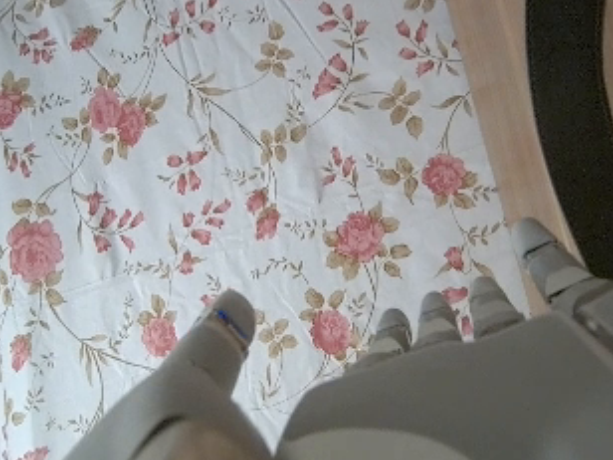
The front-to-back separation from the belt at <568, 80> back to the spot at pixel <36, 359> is 37.4 centimeters.
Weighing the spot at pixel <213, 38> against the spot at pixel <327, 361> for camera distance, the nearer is the spot at pixel <327, 361>.
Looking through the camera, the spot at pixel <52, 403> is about 58.4 centimeters away.
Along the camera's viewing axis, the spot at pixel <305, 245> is 53.8 centimeters out.
